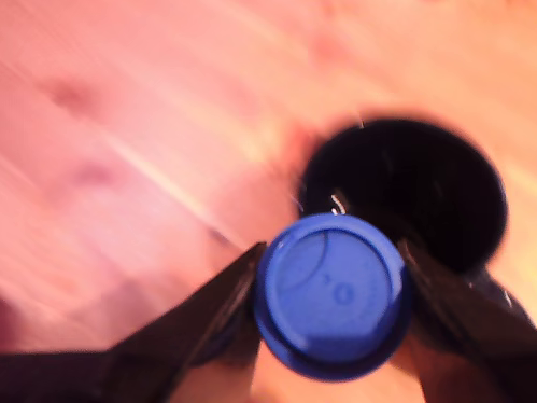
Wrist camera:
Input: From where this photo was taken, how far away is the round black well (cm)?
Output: 24.3cm
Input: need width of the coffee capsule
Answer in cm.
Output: 3.5cm
